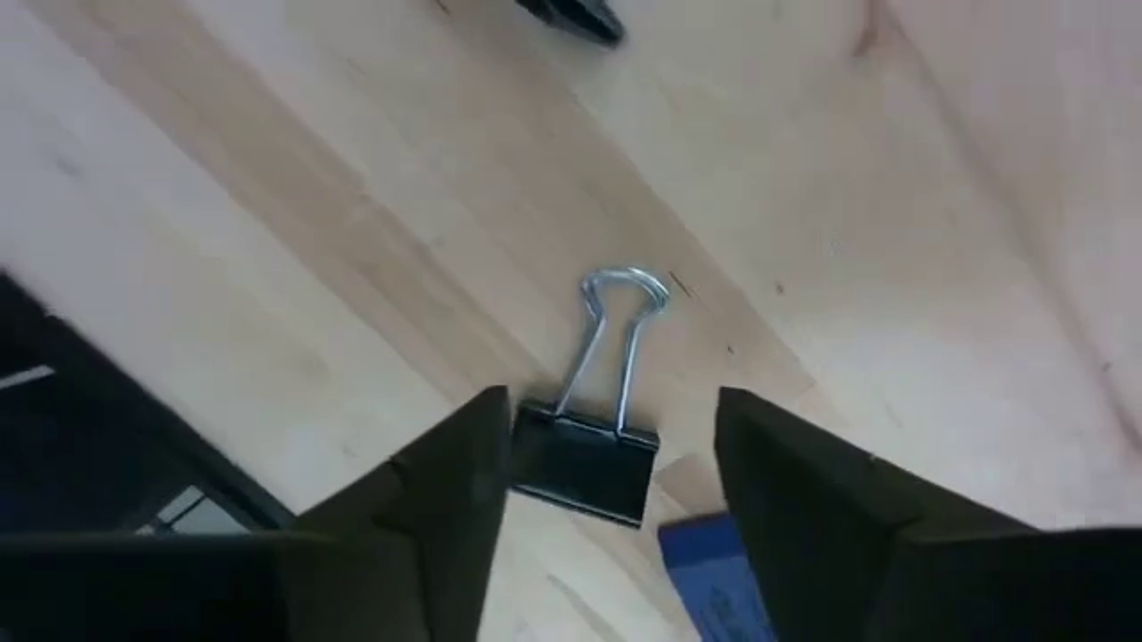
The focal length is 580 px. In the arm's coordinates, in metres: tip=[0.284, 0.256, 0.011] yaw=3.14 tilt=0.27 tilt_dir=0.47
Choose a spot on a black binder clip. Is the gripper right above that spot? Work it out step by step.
Black binder clip: pixel (584, 462)
Going straight down, the gripper lands at: (636, 367)
Offset right in the image ~ -0.009 m
Offset up in the image ~ -0.020 m
Image right, in the arm's axes = (cos(yaw), sin(yaw)) = (cos(3.14), sin(3.14)) = (-1.000, 0.002)
Image up, in the arm's axes = (-sin(yaw), cos(yaw)) = (-0.002, -1.000)
Move = offset right * image right + offset up * image up = -0.009 * (-1.000, 0.002) + (-0.020) * (-0.002, -1.000) = (0.009, 0.020) m
New position = tip + move = (0.284, 0.256) + (0.009, 0.020) = (0.293, 0.276) m
Distance to move = sqrt(0.009**2 + 0.020**2) = 0.022 m
Lined up (within 0.02 m)? 0.022 >= 0.02, so no
